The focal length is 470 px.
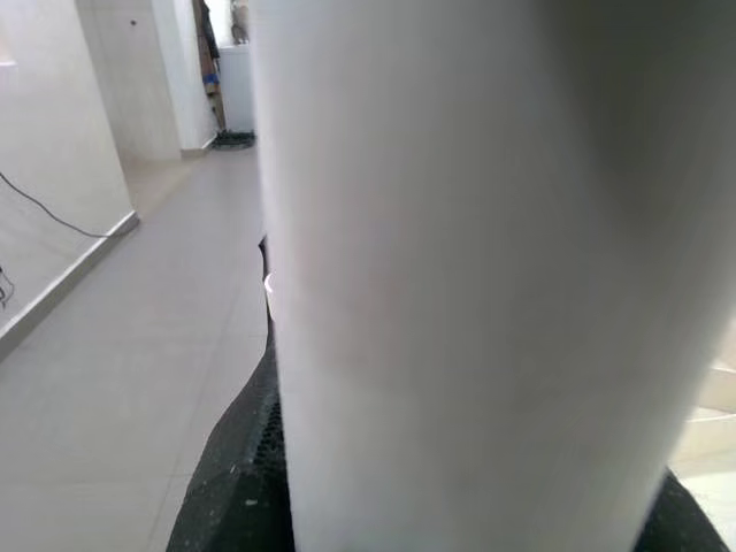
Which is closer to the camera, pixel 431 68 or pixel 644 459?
pixel 431 68

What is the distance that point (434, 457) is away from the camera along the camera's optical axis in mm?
63

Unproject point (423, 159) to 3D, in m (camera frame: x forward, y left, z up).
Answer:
(0.049, -0.006, 0.012)

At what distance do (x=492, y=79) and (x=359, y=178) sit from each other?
0.056 ft

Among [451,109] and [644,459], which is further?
[644,459]

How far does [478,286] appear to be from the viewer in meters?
0.052

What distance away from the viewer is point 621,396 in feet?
0.199

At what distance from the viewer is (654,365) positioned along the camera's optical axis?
6.0 centimetres

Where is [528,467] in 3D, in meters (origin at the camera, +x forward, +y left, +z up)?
(0.063, -0.021, -0.027)

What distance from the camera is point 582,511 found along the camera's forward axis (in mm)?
68

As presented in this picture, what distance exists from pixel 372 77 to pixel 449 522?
0.199ft

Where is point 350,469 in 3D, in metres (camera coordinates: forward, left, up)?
(0.067, 0.003, -0.029)

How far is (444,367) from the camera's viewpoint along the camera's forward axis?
5.7cm

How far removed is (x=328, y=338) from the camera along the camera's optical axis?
2.41 inches

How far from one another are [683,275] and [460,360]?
29 mm

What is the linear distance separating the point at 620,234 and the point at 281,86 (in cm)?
4.2

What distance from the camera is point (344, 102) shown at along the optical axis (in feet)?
0.164

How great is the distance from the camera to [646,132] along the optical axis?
47 millimetres

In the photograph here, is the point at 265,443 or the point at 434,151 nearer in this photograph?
the point at 434,151

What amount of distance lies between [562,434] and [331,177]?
0.045 metres
